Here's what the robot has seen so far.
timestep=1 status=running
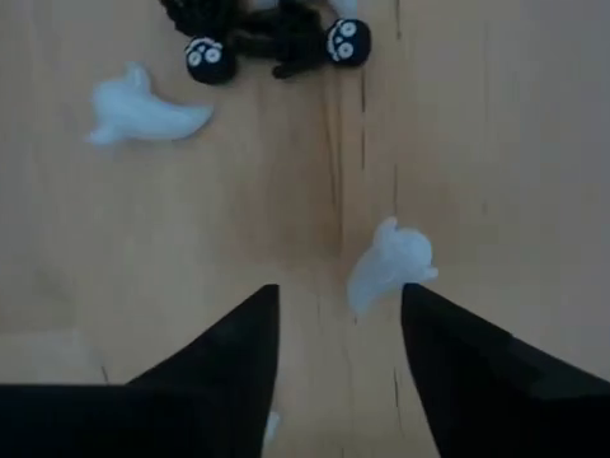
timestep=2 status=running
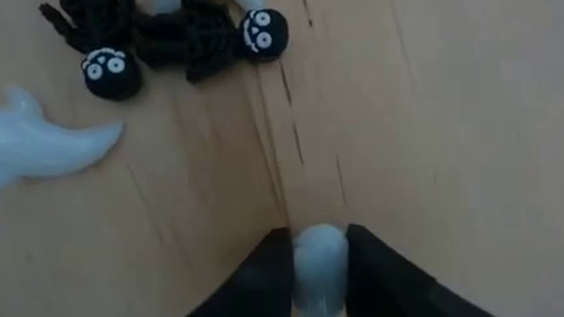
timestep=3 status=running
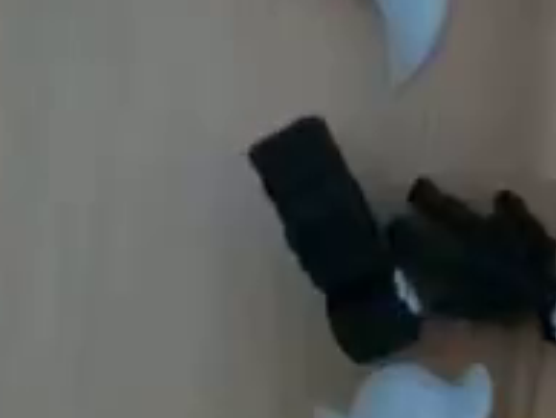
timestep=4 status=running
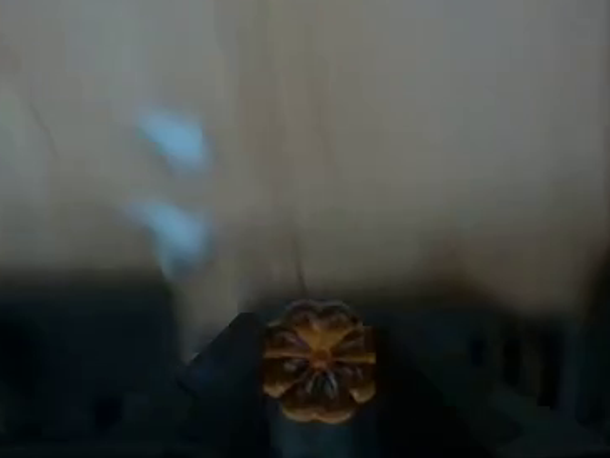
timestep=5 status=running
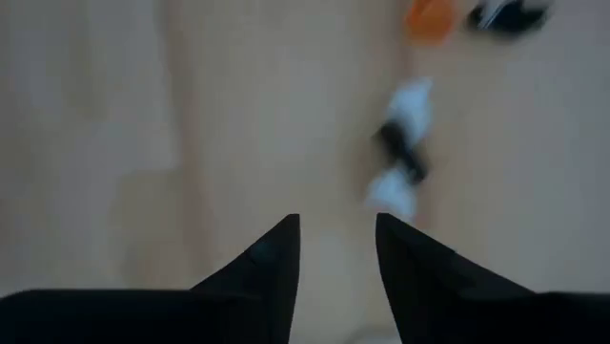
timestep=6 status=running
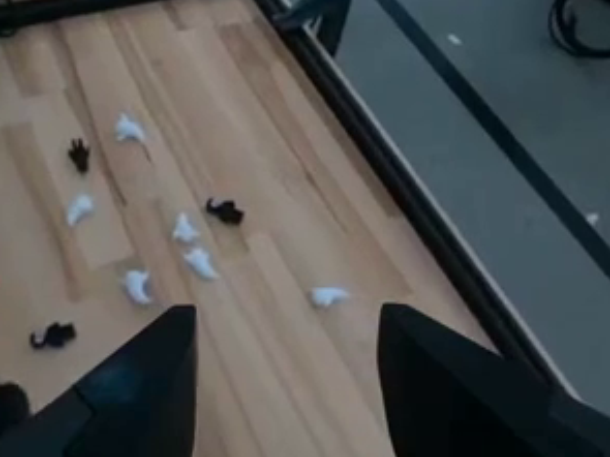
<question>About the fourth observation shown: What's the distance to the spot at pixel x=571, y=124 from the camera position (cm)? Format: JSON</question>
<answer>{"estimate_cm": 20}</answer>
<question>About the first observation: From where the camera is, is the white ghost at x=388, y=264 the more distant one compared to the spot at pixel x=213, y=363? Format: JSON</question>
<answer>{"estimate": true}</answer>
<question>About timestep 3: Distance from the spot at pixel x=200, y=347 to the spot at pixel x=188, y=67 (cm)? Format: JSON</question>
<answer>{"estimate_cm": 4}</answer>
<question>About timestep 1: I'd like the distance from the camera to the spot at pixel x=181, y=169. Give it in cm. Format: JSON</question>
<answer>{"estimate_cm": 12}</answer>
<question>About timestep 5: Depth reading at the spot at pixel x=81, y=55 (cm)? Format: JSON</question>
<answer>{"estimate_cm": 18}</answer>
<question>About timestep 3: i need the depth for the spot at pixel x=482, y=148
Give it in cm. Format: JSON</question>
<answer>{"estimate_cm": 14}</answer>
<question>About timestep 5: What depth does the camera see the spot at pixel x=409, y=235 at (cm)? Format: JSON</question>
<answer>{"estimate_cm": 9}</answer>
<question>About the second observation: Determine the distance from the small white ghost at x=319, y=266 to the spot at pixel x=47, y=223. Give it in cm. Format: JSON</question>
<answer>{"estimate_cm": 6}</answer>
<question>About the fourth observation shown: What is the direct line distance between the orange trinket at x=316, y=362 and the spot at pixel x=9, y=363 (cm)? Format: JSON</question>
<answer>{"estimate_cm": 17}</answer>
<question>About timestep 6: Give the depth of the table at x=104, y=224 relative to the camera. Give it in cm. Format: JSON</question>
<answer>{"estimate_cm": 58}</answer>
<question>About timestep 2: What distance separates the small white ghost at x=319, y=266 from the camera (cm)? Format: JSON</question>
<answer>{"estimate_cm": 9}</answer>
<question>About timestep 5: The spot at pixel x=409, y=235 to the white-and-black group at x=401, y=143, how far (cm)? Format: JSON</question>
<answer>{"estimate_cm": 8}</answer>
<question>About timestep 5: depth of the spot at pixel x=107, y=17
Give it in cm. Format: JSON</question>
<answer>{"estimate_cm": 18}</answer>
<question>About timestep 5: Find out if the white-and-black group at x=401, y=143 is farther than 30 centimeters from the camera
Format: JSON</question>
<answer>{"estimate": false}</answer>
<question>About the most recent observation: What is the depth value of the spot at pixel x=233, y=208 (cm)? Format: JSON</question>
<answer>{"estimate_cm": 61}</answer>
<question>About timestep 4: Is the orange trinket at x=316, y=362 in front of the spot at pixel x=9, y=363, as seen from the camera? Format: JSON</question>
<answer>{"estimate": true}</answer>
